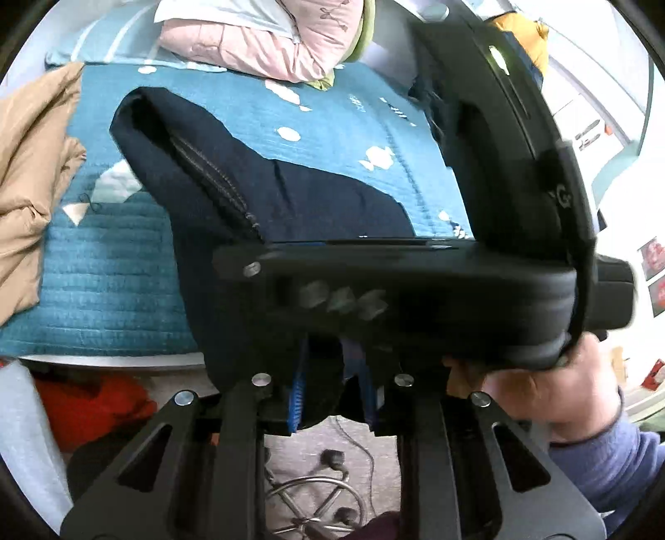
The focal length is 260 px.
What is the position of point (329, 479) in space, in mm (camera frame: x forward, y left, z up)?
(436, 8, -490)

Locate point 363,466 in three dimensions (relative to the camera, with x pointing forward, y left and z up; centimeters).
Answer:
(61.5, -9.6, -62.4)

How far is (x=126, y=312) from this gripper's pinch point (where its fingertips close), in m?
0.200

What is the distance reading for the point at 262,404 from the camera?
0.065 meters

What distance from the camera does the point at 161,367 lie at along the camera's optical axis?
0.675 ft

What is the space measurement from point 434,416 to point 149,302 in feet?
0.803

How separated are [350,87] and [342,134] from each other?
36.1cm

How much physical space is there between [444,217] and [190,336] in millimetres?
598

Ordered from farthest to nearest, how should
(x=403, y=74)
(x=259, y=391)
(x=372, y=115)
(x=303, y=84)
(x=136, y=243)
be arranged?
(x=403, y=74) > (x=372, y=115) > (x=303, y=84) > (x=136, y=243) > (x=259, y=391)

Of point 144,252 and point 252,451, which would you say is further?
point 144,252

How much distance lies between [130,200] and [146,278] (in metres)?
0.101

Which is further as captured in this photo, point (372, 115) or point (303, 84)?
point (372, 115)

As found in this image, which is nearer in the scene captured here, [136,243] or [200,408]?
[200,408]

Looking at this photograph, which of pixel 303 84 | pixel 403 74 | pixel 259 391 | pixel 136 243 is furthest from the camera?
pixel 403 74

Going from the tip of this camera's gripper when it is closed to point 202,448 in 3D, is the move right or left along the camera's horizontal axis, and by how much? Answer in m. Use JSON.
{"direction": "left", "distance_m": 0.036}

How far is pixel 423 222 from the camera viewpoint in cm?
51.7

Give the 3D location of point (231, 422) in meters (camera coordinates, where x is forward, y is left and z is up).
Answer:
(0.055, 0.027, -0.041)

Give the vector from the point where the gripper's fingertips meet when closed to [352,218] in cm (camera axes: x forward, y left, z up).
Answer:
(20.5, -2.6, 10.0)

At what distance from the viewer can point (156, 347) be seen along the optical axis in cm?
18.9

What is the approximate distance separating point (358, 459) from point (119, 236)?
0.816 m

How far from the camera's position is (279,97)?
45.7 cm

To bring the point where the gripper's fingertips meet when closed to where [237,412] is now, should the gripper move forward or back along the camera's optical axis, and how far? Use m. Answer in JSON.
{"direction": "back", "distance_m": 0.072}

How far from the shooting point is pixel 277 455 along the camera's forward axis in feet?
1.721

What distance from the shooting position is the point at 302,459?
21.58 inches

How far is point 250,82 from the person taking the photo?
17.04 inches

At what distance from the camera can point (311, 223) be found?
0.309 m

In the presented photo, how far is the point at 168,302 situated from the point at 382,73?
139.5 centimetres
